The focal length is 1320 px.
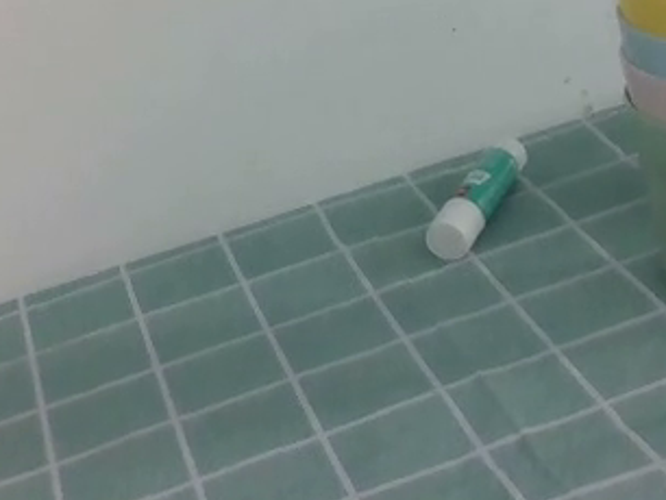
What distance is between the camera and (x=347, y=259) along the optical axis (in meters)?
0.608

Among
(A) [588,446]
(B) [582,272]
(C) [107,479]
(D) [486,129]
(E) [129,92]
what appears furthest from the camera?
(D) [486,129]

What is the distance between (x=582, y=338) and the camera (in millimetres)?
520

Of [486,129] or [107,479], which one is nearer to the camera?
[107,479]

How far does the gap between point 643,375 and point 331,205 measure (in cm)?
21.1

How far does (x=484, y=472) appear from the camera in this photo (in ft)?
1.525

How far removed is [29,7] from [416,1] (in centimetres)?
18.0

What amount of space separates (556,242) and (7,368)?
0.809ft

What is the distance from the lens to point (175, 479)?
1.639 feet

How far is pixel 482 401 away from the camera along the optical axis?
499mm

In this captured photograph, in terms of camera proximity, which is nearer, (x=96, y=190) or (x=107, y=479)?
(x=107, y=479)

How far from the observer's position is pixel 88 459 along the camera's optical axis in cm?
52.1

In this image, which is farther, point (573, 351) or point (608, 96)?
point (608, 96)

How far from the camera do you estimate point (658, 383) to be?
48.6 centimetres

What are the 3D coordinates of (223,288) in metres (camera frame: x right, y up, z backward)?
(-0.050, -0.017, -0.610)

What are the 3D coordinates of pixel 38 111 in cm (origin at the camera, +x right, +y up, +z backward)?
(-13.3, 6.2, -59.9)

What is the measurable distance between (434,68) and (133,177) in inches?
6.12

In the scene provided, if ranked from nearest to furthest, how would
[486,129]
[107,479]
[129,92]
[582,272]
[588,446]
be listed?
[588,446], [107,479], [582,272], [129,92], [486,129]

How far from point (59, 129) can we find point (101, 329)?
93 millimetres

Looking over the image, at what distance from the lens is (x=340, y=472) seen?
482 millimetres

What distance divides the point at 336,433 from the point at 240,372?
0.213 ft

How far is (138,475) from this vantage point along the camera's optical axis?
0.507 m

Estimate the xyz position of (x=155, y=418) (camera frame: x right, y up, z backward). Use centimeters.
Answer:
(-7.0, -6.7, -53.4)
